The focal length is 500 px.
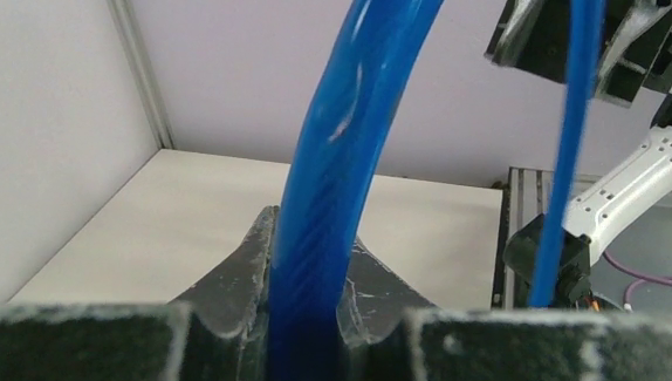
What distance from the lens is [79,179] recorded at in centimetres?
88.8

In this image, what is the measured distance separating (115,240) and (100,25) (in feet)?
1.295

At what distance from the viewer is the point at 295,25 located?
0.858m

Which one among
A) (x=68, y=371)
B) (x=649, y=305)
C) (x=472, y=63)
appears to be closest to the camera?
(x=68, y=371)

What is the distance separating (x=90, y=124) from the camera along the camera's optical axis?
2.948 feet

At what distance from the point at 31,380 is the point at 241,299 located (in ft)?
0.168

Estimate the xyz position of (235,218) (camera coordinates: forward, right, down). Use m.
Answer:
(0.883, -0.177, 0.048)

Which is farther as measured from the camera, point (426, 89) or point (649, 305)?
point (426, 89)

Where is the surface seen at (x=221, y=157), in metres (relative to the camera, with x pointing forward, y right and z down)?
(1.038, -0.239, -0.069)

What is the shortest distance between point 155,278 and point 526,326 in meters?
0.816

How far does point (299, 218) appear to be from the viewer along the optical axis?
8.1 centimetres

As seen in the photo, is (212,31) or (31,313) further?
(212,31)

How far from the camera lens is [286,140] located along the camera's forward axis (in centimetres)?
102.1

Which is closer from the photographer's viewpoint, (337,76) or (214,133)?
(337,76)

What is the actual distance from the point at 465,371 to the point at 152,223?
92.2cm

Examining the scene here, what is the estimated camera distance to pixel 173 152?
106.7 centimetres

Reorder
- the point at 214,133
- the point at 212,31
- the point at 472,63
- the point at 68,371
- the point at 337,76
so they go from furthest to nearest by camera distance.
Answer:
the point at 214,133
the point at 212,31
the point at 472,63
the point at 337,76
the point at 68,371

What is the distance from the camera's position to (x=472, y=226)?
0.816 meters

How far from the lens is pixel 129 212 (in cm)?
92.1

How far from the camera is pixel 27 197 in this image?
2.592ft

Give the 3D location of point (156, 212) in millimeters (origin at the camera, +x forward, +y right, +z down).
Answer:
(914, -331, 40)

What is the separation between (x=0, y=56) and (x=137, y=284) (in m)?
0.399

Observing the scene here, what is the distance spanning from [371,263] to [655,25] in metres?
0.296
